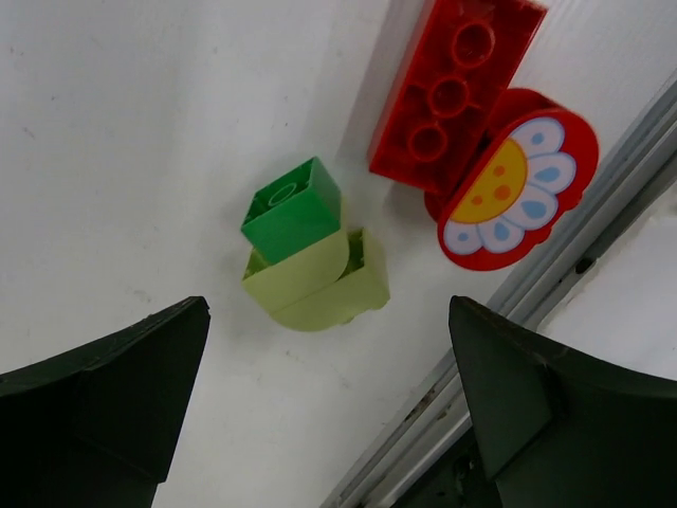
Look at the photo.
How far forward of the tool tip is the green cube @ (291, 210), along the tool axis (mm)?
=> 23 mm
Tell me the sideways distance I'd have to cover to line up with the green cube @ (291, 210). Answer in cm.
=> left by 1.1 cm
